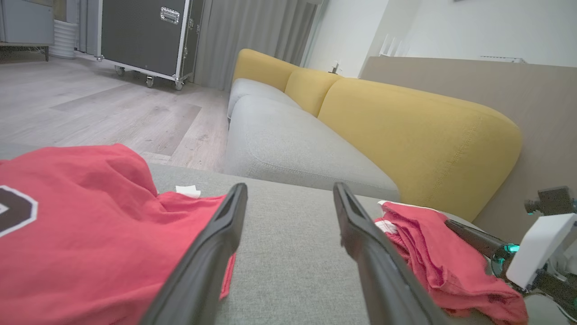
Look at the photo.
(1) So how far away from us is the folded red garment at (433, 257) in this picture? In inches, please.
Solution: roughly 9.3 inches
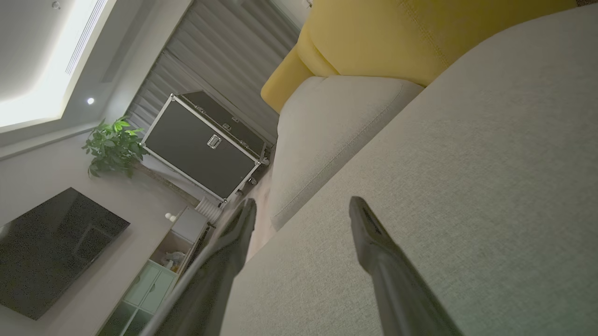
(2) So how far away from us is the spot at (308, 151) in this picture? In inches, please.
Solution: roughly 27.6 inches
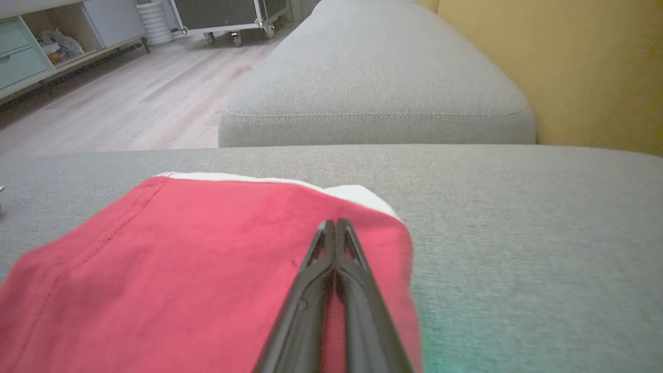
(3) So how far away from us is the spot at (547, 106) in this picture? In inches, please.
Solution: roughly 16.0 inches
